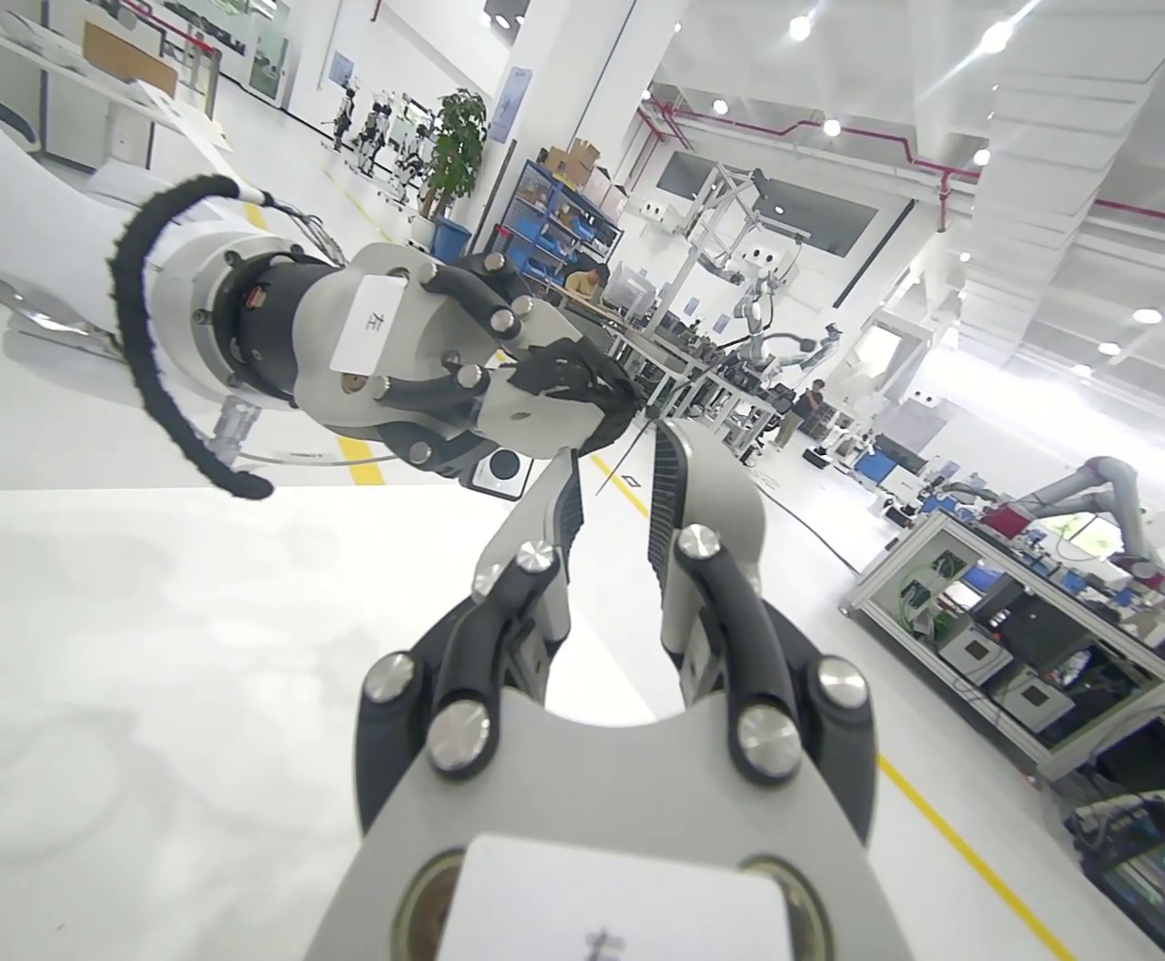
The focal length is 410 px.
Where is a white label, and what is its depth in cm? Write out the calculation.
Location: (378, 295)
Endpoints: (349, 374), (386, 275)
Size in pixels = sqrt((386 - 349)^2 + (374 - 275)^2) = 106 px
True size: about 3.8 cm
Depth = focal length * true size / size in pixels = 410 * 3.8 / 106 = 14.7 cm
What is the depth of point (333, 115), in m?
5.398
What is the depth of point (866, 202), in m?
5.443
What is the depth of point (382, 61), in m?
5.282
